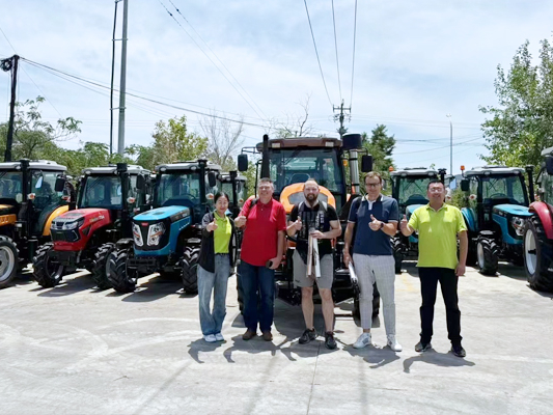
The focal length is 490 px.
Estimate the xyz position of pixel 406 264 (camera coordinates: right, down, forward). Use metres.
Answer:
(3.73, 1.63, 14.20)

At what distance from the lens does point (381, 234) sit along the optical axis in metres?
5.41

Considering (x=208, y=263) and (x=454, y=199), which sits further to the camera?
(x=454, y=199)

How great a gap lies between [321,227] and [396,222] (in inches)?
32.8

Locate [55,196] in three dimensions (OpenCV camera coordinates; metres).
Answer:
(-5.05, -0.25, 11.07)

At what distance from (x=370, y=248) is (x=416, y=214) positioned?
66 centimetres

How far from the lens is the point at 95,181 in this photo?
35.7 feet

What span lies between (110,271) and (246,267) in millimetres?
4122

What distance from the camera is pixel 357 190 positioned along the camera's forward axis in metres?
7.40

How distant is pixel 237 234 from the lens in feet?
22.1

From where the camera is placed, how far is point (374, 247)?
5403mm

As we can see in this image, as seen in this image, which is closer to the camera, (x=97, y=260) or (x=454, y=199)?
(x=97, y=260)

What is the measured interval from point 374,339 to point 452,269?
1.36 metres

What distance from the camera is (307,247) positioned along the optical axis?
5.54 meters

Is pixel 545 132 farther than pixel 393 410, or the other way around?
pixel 545 132

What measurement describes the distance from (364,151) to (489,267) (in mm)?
5225

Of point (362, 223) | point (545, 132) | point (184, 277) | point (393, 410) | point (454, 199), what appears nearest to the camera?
point (393, 410)

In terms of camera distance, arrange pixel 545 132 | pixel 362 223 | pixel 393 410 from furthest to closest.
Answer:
pixel 545 132 > pixel 362 223 > pixel 393 410

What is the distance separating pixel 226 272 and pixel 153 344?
1.20m

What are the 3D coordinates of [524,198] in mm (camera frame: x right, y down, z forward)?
(6188, -220, 12382)

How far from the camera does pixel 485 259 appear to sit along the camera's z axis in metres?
11.1

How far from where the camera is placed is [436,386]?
14.4 feet

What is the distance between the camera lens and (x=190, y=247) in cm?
907
